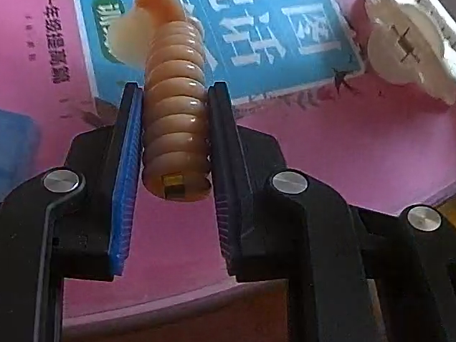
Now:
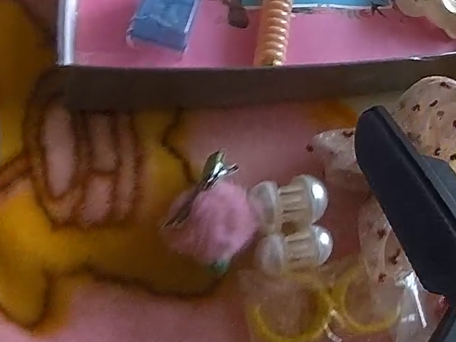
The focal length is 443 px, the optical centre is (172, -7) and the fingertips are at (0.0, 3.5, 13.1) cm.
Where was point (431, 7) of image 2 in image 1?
[427, 71]
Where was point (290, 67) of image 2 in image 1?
[199, 288]
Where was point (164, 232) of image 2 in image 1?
out of view
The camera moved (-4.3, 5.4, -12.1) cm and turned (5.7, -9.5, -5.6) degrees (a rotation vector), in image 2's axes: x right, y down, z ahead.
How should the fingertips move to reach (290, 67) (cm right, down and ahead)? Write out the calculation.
Match in image 1: (199, 288)
Lens distortion: too large to triangulate
Estimated depth ≈ 19.9 cm
Right of the camera ≈ 5.5 cm
Down from the camera ≈ 3.4 cm
Offset = (right, down, depth) - fingertips = (5.5, 3.4, 19.9) - (0.0, 3.5, 13.1) = (5.5, -0.1, 6.8) cm
Between the fingers? no
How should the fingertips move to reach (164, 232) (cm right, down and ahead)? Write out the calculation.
Match in image 1: out of view, so can't triangulate
Estimated depth ≈ 16.0 cm
Right of the camera ≈ -0.3 cm
Down from the camera ≈ 9.7 cm
Offset = (right, down, depth) - fingertips = (-0.3, 9.7, 16.0) - (0.0, 3.5, 13.1) = (-0.3, 6.2, 2.9) cm
Between the fingers? no
